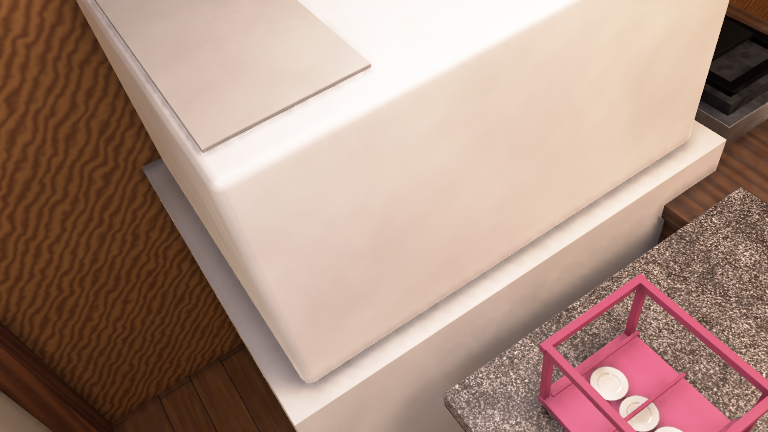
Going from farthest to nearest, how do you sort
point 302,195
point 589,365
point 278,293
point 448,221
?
point 589,365 > point 448,221 > point 278,293 > point 302,195

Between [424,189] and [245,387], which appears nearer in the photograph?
[424,189]

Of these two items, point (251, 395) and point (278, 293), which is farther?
point (251, 395)

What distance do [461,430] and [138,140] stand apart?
1208mm

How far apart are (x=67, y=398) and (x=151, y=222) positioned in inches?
25.90

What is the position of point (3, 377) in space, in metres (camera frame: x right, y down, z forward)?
(-1.080, 0.459, 1.889)

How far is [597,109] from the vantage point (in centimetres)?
133.5

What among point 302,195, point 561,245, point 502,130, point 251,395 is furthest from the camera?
point 251,395

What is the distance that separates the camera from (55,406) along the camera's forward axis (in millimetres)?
2074

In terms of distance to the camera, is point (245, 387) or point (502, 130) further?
point (245, 387)

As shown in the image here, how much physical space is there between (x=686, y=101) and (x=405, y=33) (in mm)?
802

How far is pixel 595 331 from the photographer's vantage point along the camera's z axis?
4.866 ft

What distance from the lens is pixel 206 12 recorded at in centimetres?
118.2

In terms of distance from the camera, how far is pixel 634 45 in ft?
4.17

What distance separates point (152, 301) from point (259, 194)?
4.708ft

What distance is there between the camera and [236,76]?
1047mm

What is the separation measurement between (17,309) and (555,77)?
1658 millimetres

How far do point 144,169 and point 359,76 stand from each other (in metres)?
1.08

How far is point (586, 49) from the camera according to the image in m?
1.19

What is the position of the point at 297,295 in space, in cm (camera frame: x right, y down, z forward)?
(-15.1, 13.8, 115.9)

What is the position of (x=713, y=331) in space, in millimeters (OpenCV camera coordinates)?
(716, 251, 1446)

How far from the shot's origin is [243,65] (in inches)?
41.89

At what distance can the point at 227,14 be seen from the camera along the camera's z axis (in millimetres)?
1169
